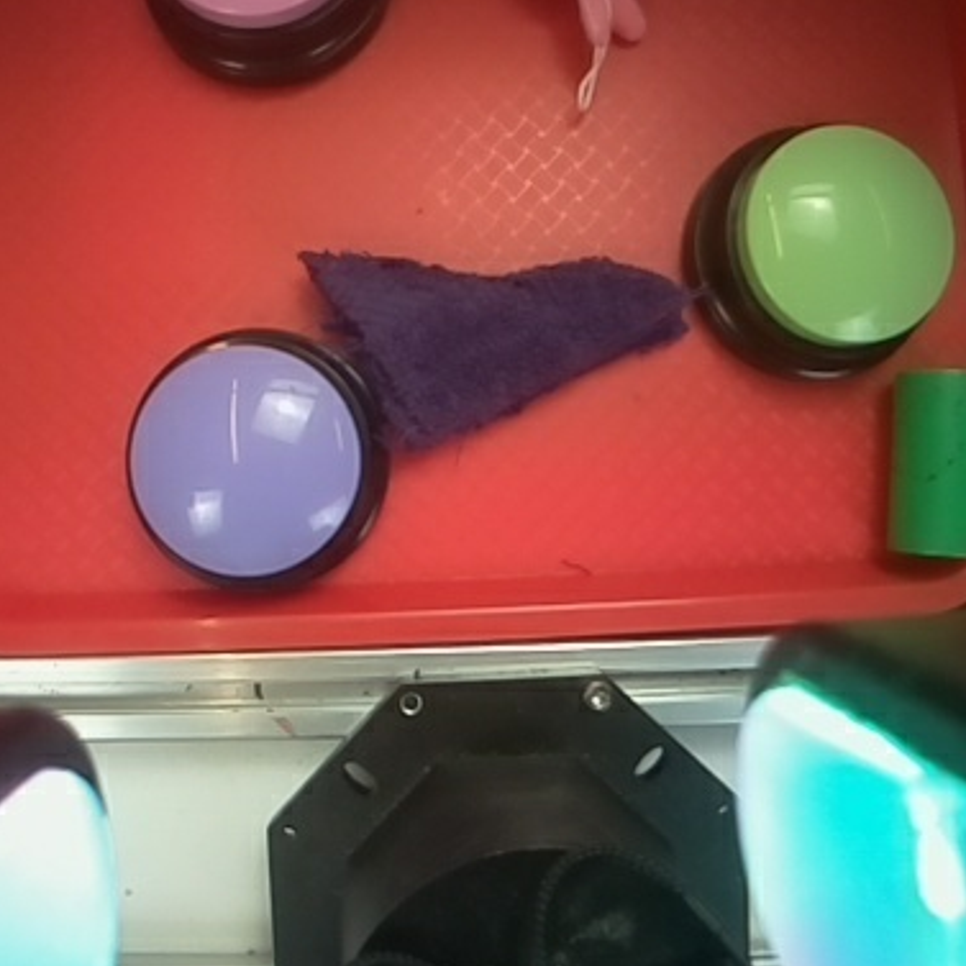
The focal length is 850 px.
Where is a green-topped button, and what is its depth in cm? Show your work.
Pixel: (844, 226)
Edge pixels: (843, 126), (843, 344)
Span in pixels = 344 - 126 = 218 px
True span ~ 7.2 cm
Depth = focal length * true span / span in pixels = 850 * 7.2 / 218 = 28.1 cm
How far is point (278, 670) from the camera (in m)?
0.283
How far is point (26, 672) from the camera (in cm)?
28.2
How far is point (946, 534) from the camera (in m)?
0.269
